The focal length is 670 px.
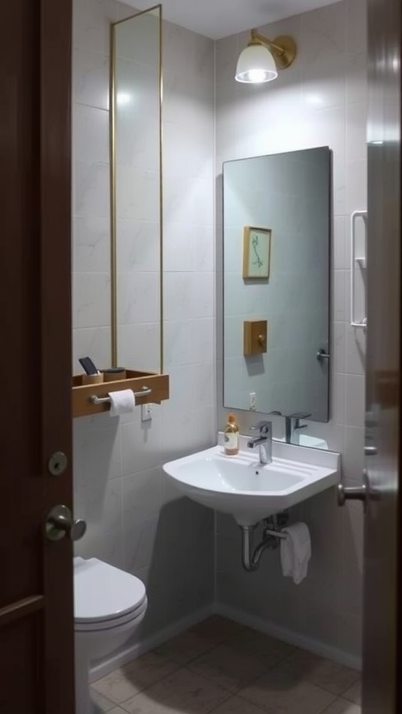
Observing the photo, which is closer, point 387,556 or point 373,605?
point 387,556

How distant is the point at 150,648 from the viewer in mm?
2873

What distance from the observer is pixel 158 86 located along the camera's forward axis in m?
2.61

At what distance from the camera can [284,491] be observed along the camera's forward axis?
2.46 m

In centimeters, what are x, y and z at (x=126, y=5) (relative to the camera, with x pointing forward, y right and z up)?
(256, -28, 134)

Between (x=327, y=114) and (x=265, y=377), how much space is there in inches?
43.8

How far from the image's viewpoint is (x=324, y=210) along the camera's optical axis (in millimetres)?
2682

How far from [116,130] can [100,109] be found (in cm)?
10

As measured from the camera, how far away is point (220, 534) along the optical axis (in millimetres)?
3199

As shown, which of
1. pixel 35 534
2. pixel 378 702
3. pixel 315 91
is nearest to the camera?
pixel 378 702

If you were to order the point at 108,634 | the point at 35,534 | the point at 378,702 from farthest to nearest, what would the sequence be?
1. the point at 108,634
2. the point at 35,534
3. the point at 378,702

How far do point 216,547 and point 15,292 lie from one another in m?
2.12

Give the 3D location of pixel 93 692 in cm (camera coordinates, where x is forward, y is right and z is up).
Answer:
(256, -41, -128)

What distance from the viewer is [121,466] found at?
8.86 feet

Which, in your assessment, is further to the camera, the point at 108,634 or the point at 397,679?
the point at 108,634

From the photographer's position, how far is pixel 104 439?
103 inches

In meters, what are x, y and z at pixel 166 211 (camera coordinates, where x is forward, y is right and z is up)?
(2.83, -0.15, 0.61)

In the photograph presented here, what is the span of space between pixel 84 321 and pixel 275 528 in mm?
1168

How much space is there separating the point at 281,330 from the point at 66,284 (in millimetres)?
1498

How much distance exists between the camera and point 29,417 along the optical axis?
1.49m

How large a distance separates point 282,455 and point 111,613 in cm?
106

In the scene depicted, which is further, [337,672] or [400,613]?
[337,672]

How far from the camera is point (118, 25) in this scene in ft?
8.29
